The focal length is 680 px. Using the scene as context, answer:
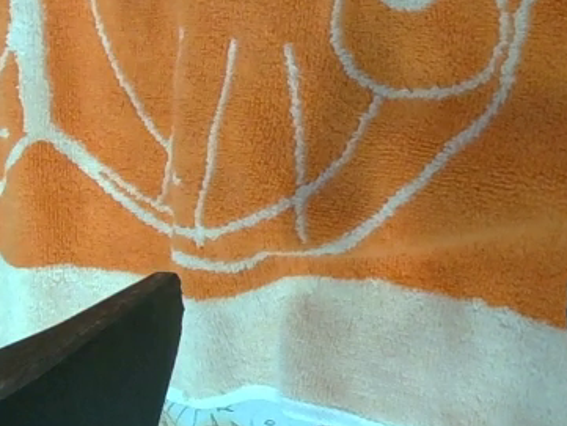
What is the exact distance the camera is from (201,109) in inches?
9.69

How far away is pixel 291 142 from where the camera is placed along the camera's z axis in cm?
23.3

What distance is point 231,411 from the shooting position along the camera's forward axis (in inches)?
10.88

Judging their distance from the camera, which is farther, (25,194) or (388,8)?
(25,194)

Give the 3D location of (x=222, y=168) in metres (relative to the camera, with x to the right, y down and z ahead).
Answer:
(-0.021, -0.016, 0.248)

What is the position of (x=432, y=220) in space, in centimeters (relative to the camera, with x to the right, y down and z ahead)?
(4.9, 0.3, 21.7)

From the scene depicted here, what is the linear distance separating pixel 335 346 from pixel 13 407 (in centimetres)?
16.7

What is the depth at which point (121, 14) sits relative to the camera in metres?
0.254

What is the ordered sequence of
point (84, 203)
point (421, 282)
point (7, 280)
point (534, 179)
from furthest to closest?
point (7, 280)
point (84, 203)
point (421, 282)
point (534, 179)

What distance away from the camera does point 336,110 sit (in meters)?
0.223

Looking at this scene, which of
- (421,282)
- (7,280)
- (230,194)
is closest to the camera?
(421,282)

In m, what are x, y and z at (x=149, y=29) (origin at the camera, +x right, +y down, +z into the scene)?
(-0.046, -0.065, 0.249)

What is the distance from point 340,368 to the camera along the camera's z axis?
0.246 metres

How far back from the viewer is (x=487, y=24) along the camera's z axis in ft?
0.642

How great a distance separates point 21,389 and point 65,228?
8.13 inches

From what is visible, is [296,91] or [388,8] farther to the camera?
[296,91]

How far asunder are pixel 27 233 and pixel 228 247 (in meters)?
0.097

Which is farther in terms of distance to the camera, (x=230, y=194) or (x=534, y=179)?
(x=230, y=194)

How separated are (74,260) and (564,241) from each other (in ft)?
0.628

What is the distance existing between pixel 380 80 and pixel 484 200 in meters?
0.050

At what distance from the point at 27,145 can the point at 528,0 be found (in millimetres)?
201

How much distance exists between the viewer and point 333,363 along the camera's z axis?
0.807 ft

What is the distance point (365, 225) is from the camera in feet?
0.747
